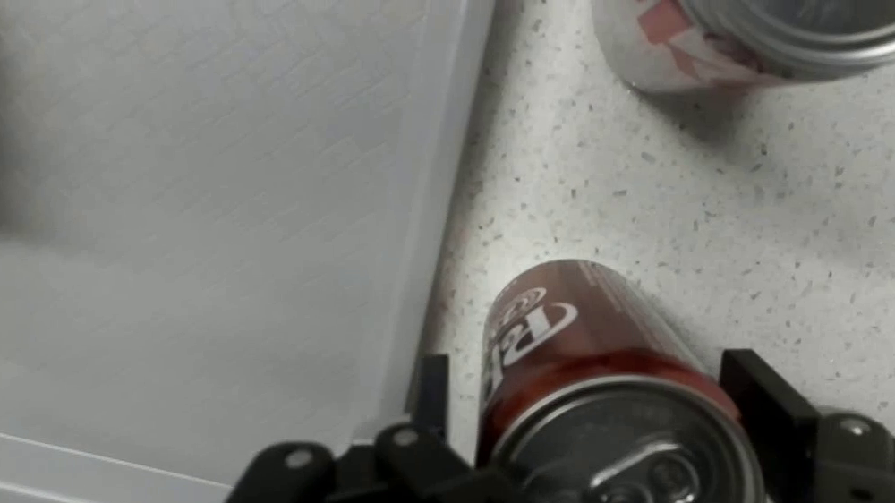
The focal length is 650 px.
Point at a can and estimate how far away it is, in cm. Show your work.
Position in the image: (613, 435)
Endpoints: (482, 397), (721, 391)
Size in the image = sqrt((721 - 482)**2 + (397 - 391)**2) = 239 px
Physical size ~ 4.9 cm
Distance from the camera = focal length * physical size / size in the image = 650 * 4.9 / 239 = 13.3 cm
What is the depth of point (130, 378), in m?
0.235
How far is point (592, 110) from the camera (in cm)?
20.4
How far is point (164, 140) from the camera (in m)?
0.210
